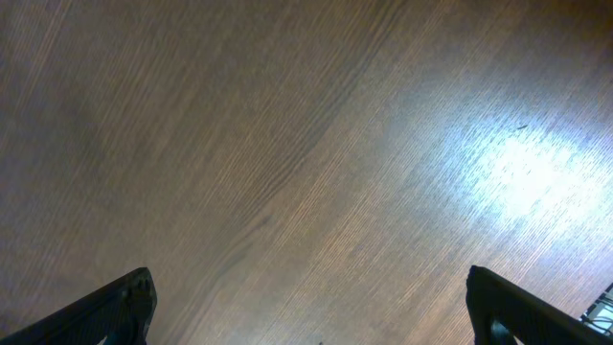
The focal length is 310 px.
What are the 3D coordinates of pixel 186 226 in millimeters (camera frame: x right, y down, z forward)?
(-129, 61, 342)

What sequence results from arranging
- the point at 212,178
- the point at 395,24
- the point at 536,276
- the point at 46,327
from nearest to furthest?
the point at 46,327, the point at 395,24, the point at 212,178, the point at 536,276

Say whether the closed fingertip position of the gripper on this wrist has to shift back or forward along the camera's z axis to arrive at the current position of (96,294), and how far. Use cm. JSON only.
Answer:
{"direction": "back", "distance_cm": 1.8}

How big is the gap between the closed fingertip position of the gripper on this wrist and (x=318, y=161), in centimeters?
23.7

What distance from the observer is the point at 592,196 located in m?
0.334

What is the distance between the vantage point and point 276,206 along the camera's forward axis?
33.7 centimetres

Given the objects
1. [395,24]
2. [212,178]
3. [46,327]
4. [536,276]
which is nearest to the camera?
[46,327]

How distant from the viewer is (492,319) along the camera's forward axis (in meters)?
0.078

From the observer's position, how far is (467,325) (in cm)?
36.6

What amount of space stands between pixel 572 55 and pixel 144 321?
1.353ft

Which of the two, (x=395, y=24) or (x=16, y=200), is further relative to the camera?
(x=16, y=200)

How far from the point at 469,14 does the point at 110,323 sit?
359mm

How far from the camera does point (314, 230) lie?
0.342 metres

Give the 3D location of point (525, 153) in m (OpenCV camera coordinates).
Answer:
(0.234, -0.018, 0.325)

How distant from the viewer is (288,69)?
309 millimetres

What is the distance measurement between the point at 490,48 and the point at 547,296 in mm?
290

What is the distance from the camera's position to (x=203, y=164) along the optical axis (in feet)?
1.076

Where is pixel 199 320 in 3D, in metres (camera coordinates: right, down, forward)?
(-0.123, 0.176, 0.365)

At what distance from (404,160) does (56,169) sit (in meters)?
0.371

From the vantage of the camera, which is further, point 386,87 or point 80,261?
point 80,261

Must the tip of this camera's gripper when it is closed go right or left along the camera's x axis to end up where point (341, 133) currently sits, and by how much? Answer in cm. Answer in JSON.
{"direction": "right", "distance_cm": 3.9}

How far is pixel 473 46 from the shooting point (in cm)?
30.4

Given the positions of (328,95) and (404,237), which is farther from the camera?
(404,237)

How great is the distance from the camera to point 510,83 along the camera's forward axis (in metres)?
0.311

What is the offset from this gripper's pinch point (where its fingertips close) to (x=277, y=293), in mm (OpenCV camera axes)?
(-30, 106, 263)

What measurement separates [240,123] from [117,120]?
128 millimetres

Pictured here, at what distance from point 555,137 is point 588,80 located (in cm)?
6.3
